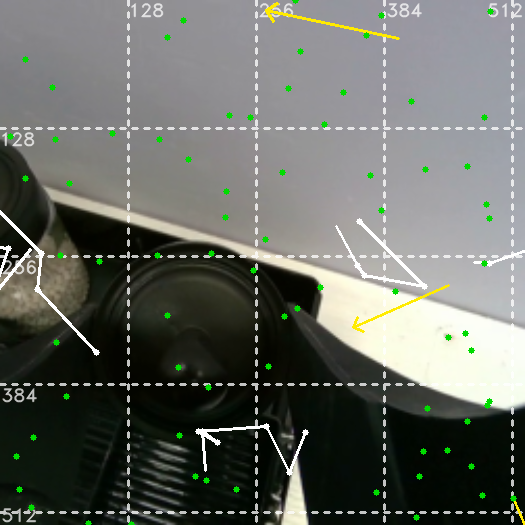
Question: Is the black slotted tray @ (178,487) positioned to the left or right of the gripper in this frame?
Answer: Left.

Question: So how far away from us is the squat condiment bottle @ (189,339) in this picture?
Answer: Around 118 millimeters.

